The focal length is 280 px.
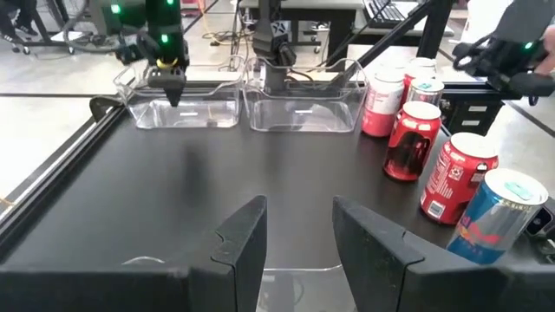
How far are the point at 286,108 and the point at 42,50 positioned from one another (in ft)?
15.86

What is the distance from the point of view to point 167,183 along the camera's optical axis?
468 mm

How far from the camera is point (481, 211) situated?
28.4 cm

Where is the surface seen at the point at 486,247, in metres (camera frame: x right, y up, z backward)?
(0.220, -0.094, -0.295)

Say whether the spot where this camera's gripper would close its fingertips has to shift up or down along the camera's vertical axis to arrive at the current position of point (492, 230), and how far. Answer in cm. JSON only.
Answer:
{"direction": "down", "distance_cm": 5.4}

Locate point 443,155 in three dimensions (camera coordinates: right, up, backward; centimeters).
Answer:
(21.2, 0.4, -36.2)

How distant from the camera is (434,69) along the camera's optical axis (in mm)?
553

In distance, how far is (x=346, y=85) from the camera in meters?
0.71

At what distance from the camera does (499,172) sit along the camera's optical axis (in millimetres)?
284

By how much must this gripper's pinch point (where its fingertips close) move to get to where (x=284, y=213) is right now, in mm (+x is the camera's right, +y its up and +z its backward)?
(-3, -61, -304)

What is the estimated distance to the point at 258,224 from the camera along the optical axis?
80mm

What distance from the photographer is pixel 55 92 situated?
282.7 cm

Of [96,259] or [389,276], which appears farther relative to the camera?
[96,259]

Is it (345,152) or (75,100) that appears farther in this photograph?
(75,100)

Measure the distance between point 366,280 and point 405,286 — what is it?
21 millimetres

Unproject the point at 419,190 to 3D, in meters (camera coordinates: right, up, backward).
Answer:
(0.225, -0.051, -0.453)

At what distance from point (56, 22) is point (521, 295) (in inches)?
200.52

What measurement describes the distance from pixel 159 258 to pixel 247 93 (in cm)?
35.3

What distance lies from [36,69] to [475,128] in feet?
14.39

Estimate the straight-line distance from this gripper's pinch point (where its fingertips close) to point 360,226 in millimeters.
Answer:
29

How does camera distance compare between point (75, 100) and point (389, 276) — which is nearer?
point (389, 276)

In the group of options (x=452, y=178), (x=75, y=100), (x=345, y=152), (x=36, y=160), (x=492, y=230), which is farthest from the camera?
(x=75, y=100)

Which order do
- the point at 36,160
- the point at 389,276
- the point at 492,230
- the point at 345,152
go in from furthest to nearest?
the point at 36,160 → the point at 345,152 → the point at 492,230 → the point at 389,276

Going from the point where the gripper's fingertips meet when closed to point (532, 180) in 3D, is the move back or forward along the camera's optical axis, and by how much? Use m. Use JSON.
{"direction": "forward", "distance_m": 0.164}

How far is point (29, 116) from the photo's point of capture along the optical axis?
245.2 centimetres

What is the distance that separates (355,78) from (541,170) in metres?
1.73

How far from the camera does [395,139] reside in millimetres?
446
